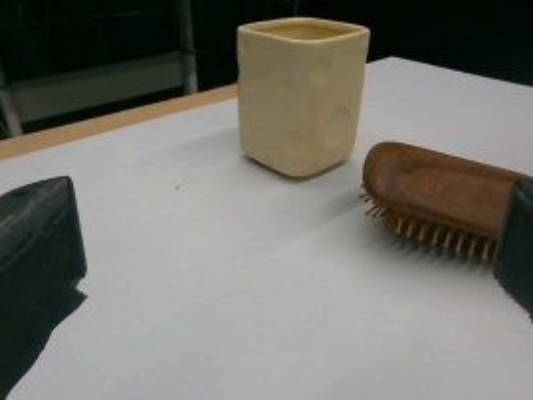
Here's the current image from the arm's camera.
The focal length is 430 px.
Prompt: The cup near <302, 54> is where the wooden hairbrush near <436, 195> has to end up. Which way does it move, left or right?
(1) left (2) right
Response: (1) left

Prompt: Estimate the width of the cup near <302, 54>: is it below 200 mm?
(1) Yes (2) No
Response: (1) Yes

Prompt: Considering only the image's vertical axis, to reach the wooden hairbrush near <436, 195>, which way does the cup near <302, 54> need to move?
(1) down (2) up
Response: (1) down

